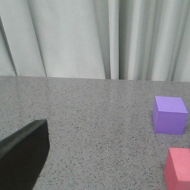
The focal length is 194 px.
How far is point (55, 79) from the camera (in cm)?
63.0
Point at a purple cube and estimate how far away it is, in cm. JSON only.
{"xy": [170, 115], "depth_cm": 40.1}
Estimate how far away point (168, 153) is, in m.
0.311
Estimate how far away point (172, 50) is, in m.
0.630
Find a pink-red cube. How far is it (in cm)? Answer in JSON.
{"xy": [183, 169], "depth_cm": 27.7}
